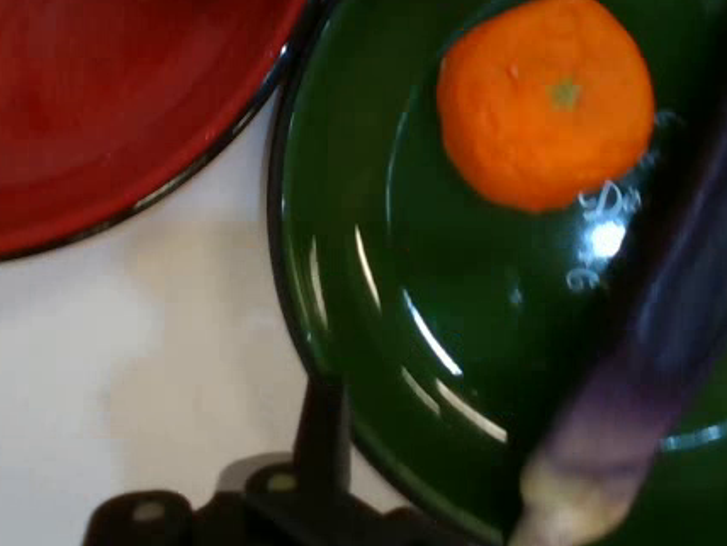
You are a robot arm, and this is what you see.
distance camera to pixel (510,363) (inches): 13.0
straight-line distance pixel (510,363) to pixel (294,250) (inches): 3.1
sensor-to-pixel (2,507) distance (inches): 13.5
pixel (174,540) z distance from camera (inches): 4.6
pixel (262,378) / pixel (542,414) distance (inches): 3.6
